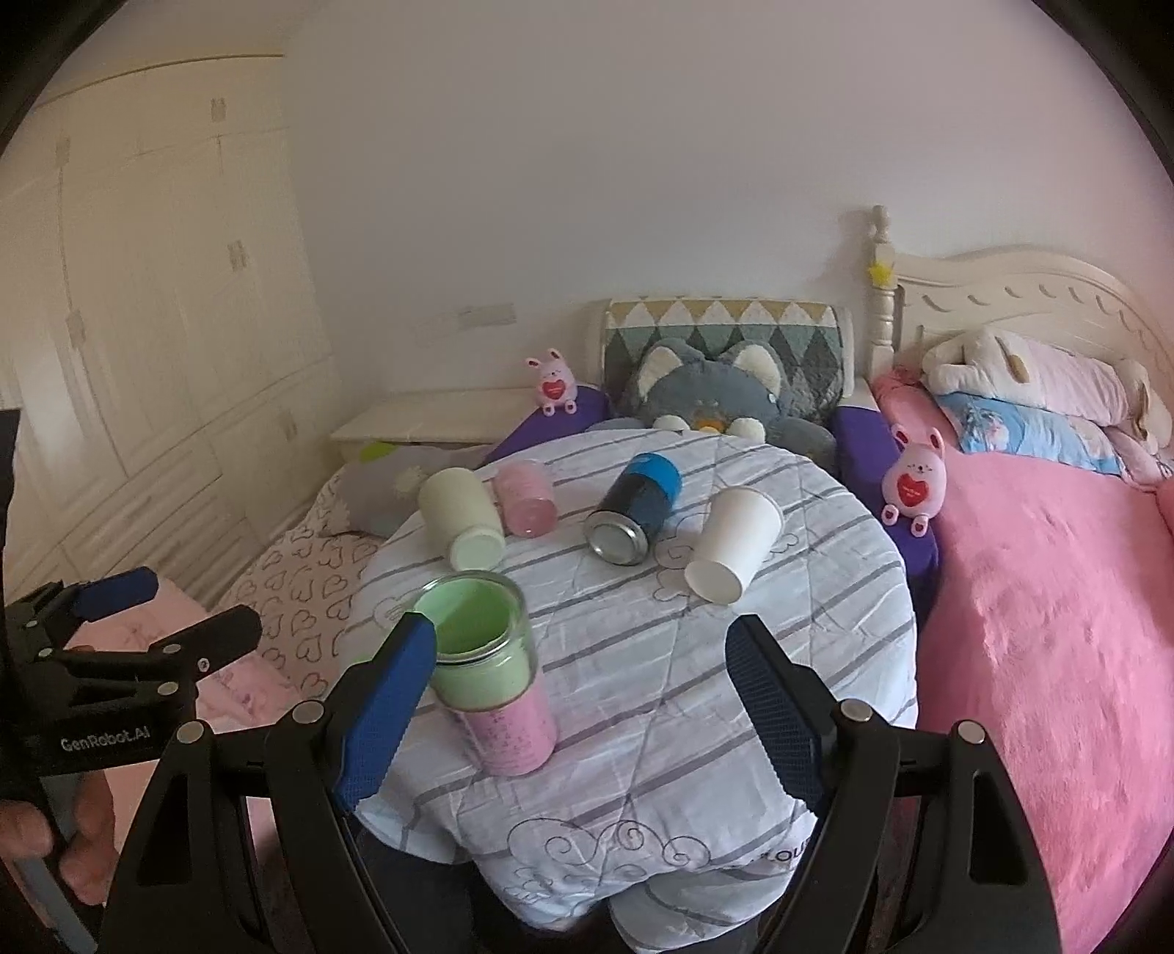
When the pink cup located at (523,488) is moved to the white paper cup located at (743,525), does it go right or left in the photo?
right

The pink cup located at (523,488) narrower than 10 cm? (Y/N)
Y

